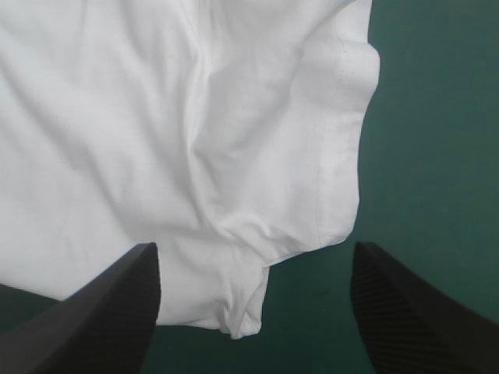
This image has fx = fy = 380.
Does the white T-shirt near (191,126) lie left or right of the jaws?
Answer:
Relative to the end effector, the white T-shirt near (191,126) falls on the left.
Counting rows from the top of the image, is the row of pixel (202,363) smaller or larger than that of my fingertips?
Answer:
The row number is larger for pixel (202,363).
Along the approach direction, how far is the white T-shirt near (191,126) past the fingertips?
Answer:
Along where the gripper points, the separation between its tips and the white T-shirt near (191,126) is 11.2 centimeters.
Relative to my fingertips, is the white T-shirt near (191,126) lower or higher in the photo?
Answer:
The white T-shirt near (191,126) is higher in the photo.
